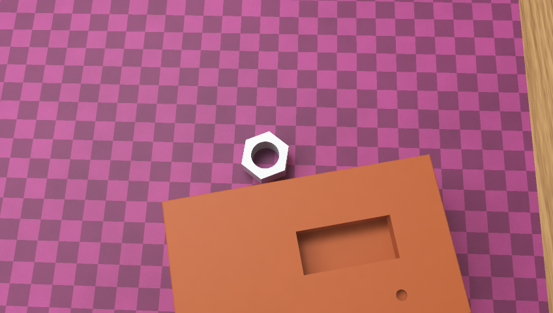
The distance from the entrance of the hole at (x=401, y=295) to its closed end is 3 millimetres.
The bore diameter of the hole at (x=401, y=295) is 5 millimetres.
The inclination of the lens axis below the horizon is 74 degrees.
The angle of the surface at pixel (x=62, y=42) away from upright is 90 degrees.
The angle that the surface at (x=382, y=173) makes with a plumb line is 90 degrees.
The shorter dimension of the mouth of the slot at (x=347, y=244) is 22 millimetres.
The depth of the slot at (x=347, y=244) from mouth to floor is 11 millimetres.
